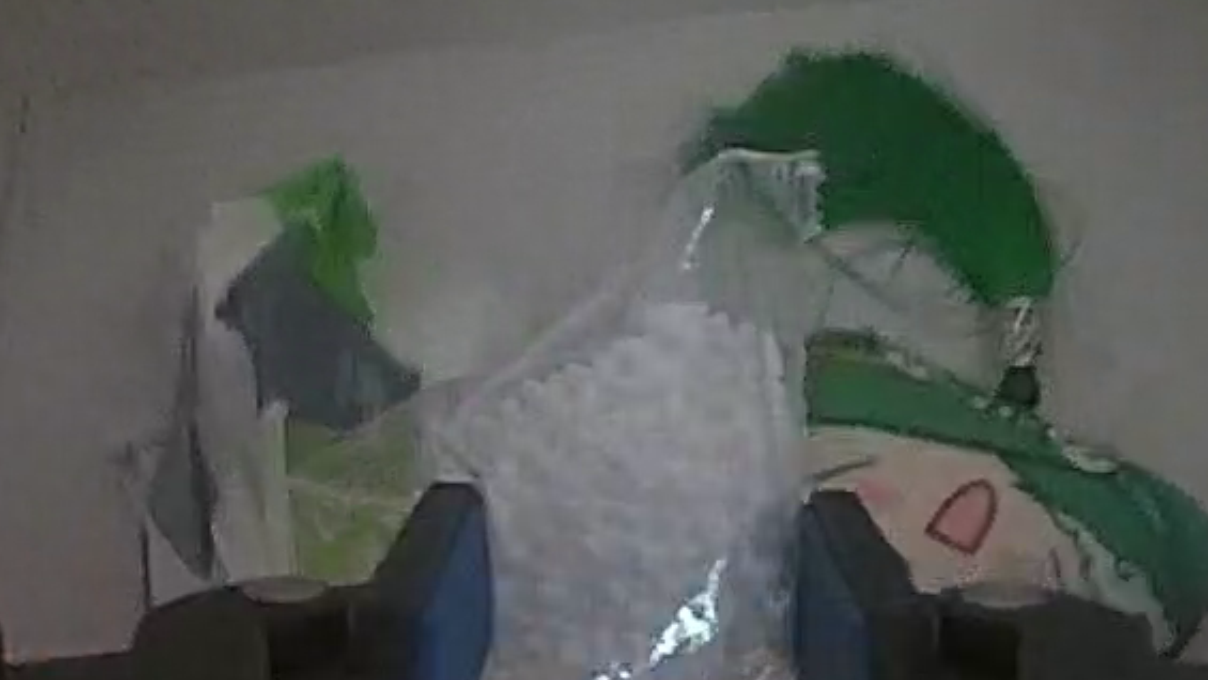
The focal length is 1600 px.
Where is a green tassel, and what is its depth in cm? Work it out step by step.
Location: (901, 174)
Opposite edges: (864, 229), (934, 80)
Span in the image = √((934 − 864)² + (229 − 80)²) = 165 px
Real span ≈ 3.3 cm
Distance from the camera = focal length × real span / span in the image = 1600 × 3.3 / 165 = 32.0 cm
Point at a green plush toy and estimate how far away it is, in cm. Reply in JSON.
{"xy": [986, 495], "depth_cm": 22.8}
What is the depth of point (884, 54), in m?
0.333
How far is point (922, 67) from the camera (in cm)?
32.9
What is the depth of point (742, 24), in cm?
34.3
